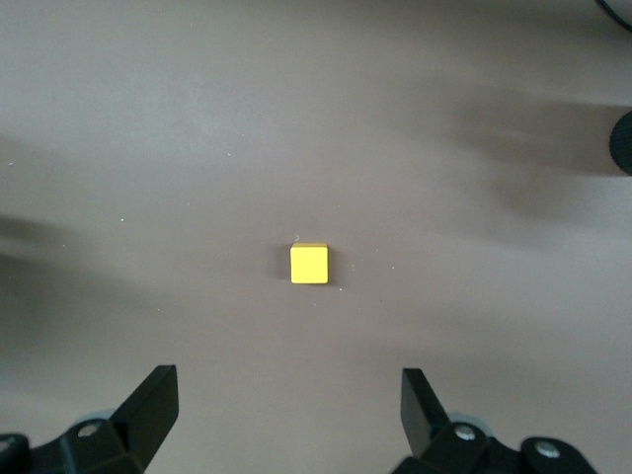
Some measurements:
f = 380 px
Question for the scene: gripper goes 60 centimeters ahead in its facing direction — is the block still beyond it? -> nope
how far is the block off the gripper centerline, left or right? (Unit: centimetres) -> right by 0.2 centimeters
